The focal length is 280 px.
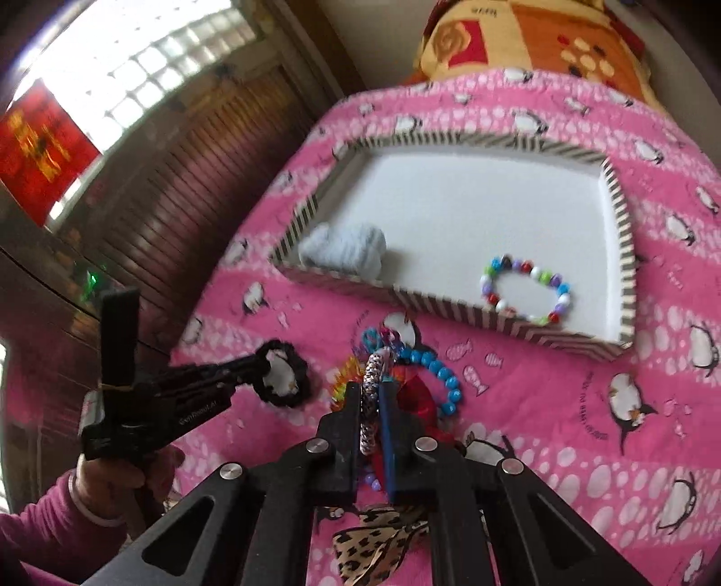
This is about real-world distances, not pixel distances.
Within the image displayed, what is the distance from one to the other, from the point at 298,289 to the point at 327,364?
9.8cm

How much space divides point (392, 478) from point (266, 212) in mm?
413

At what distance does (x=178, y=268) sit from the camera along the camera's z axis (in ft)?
1.44

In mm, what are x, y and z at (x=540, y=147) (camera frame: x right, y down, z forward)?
(197, -191, 218)

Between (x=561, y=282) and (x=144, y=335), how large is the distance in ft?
1.99

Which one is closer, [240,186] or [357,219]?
[357,219]

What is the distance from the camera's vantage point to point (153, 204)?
0.36 m

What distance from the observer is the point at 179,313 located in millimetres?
457

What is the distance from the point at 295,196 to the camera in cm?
37.9

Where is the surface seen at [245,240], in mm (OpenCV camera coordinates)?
(-176, -118, 379)

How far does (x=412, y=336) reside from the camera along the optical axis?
0.716 ft

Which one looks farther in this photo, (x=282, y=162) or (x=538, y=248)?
(x=282, y=162)

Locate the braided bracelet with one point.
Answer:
(371, 383)

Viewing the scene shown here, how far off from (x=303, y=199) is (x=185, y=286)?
0.974ft

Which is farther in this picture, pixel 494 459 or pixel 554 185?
pixel 554 185

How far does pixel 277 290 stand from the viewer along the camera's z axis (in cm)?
30.8

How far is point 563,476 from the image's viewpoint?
5.02 inches

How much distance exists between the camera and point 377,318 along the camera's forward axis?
23.8 centimetres
